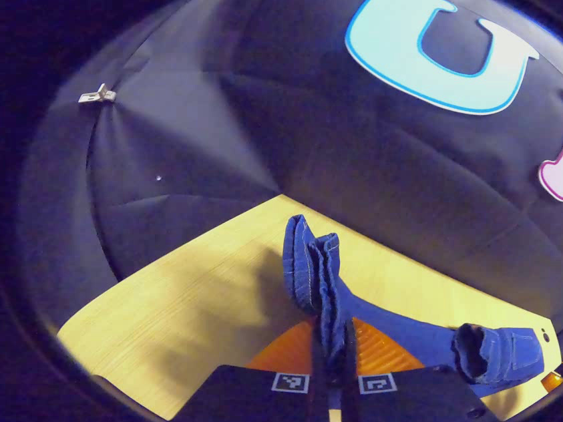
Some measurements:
Input: Compute the norm of the vector from point (281, 130) to point (236, 189). I need it in inches. Use a full sentence.
Output: The straight-line distance between point (281, 130) and point (236, 189) is 8in.
Input: Compute the norm of the vector from point (273, 286) to point (451, 206). I need it in inches. Use a full sentence.
Output: The straight-line distance between point (273, 286) and point (451, 206) is 14in.
Input: Compute the norm of the vector from point (498, 168) to point (451, 91). I need it in inches. Use a full sentence.
Output: The straight-line distance between point (498, 168) and point (451, 91) is 7in.
Input: From where this photo was taken, how far away is point (236, 189)? I need it in inches. Use a full sentence.
Output: The depth of point (236, 189) is 21in.
Input: What is the depth value of point (498, 168)? I need it in inches. Use a full sentence.
Output: The estimated depth of point (498, 168) from the camera is 8in.
Input: Distance of point (377, 222) from the lens? I need it in inches. Use a full sentence.
Output: Point (377, 222) lies at roughly 17in from the camera.
Input: What's the depth to point (451, 206)? I need it in inches. Use a full sentence.
Output: Point (451, 206) lies at roughly 12in from the camera.
Input: Can you tell how far point (273, 286) is from the camera? I need it in inches. Use a full sentence.
Output: Along the camera's viewing axis, point (273, 286) is 12in out.
